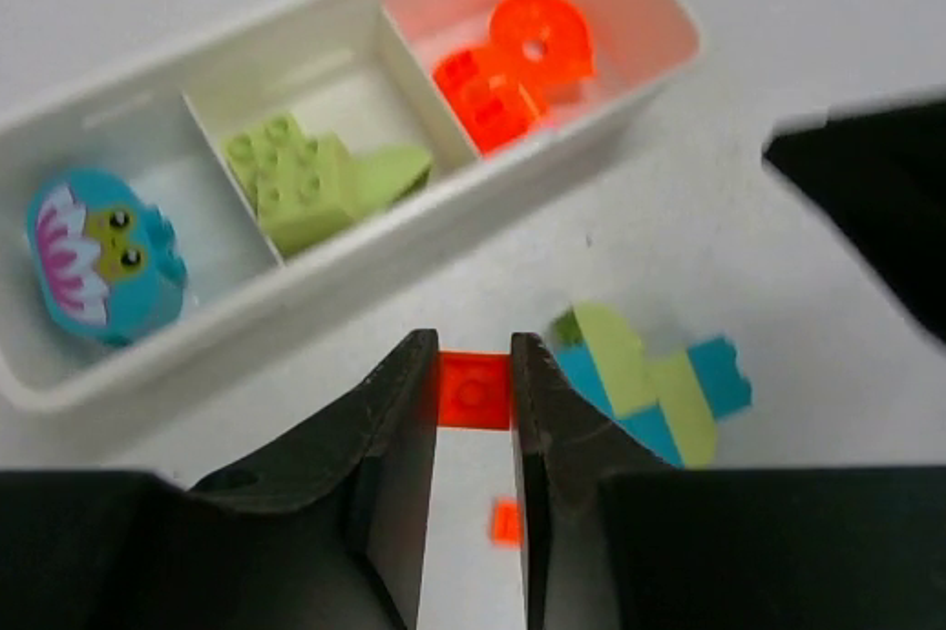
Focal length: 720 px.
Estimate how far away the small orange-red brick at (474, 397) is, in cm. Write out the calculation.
Real span ≈ 1.6 cm
Edges: (474, 353), (474, 428)
Span in the image = 428 − 353 = 75 px
Distance = focal length × real span ÷ span in the image = 720 × 1.6 ÷ 75 = 15.4 cm
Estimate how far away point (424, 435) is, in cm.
11.6
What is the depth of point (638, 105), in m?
0.301
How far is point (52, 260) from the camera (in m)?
0.247
